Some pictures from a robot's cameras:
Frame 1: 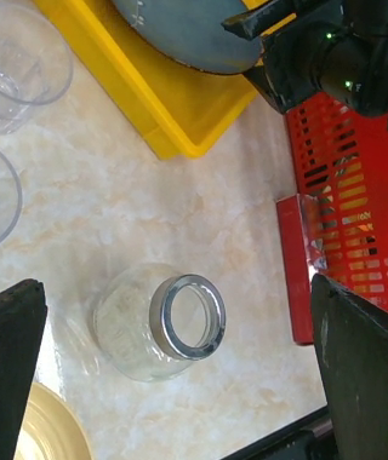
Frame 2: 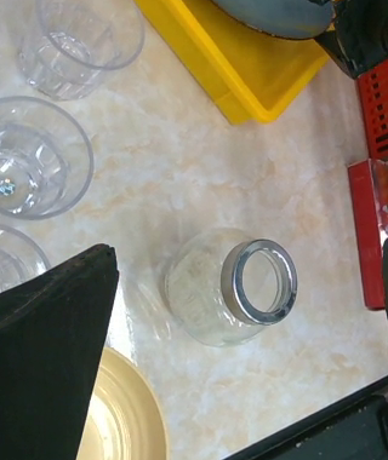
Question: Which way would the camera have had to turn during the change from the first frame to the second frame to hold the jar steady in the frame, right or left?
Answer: right

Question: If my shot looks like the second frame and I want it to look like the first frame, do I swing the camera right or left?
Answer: right

